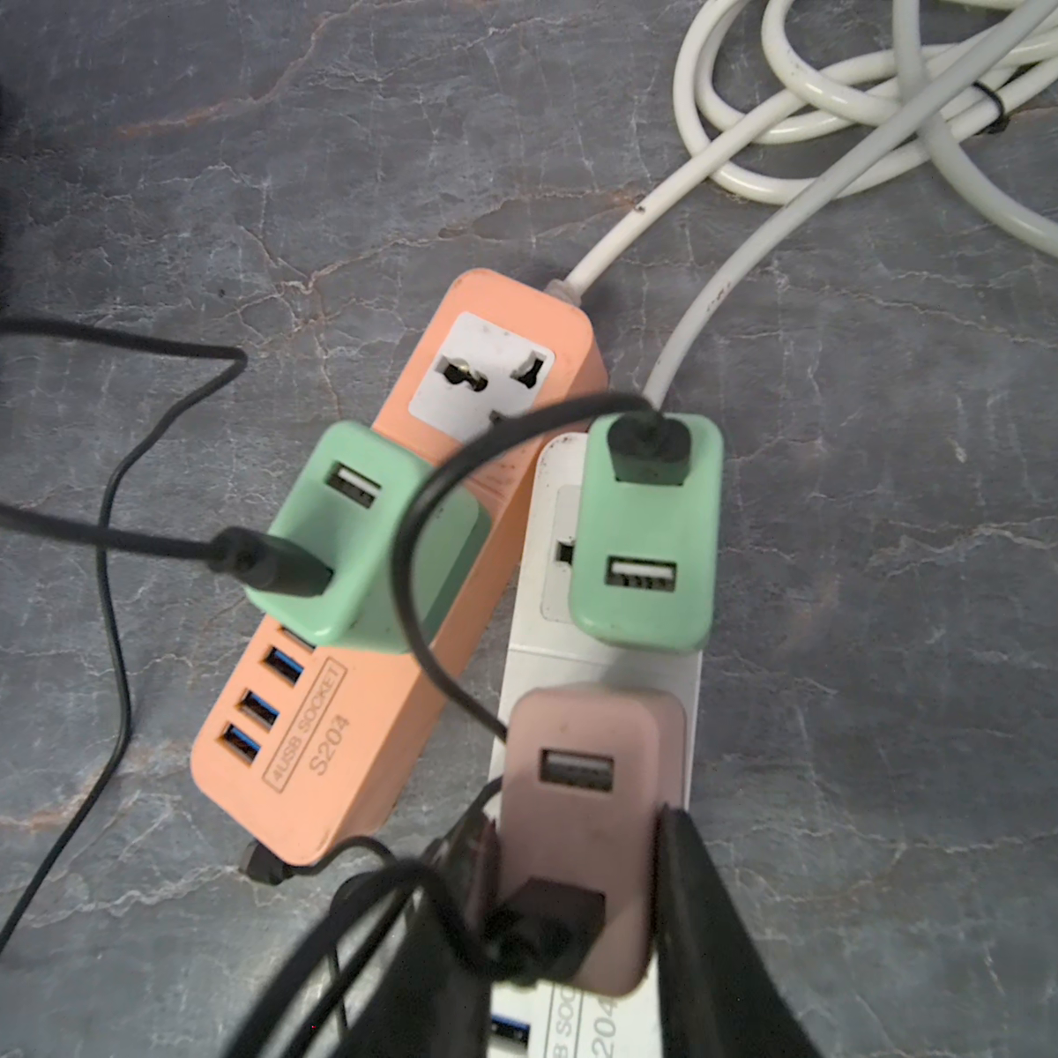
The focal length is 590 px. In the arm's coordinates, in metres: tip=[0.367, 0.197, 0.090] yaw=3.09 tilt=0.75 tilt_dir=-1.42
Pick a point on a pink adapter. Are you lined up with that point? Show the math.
Pink adapter: at (585, 750)
Going straight down, the gripper lands at: (570, 852)
Offset right in the image: about 0.003 m
Offset up in the image: about 0.015 m
Image right, in the arm's axes = (cos(yaw), sin(yaw)) = (cos(3.09), sin(3.09)) = (-0.999, 0.052)
Image up, in the arm's axes = (-sin(yaw), cos(yaw)) = (-0.052, -0.999)
Move = offset right * image right + offset up * image up = 0.003 * (-0.999, 0.052) + 0.015 * (-0.052, -0.999) = (-0.004, -0.015) m
Target = tip + move = (0.367, 0.197) + (-0.004, -0.015) = (0.363, 0.182) m
Length of the move = sqrt((-0.004)^2 + (-0.015)^2) = 0.016 m
Lined up (within 0.02 m)? 0.016 < 0.02, so yes
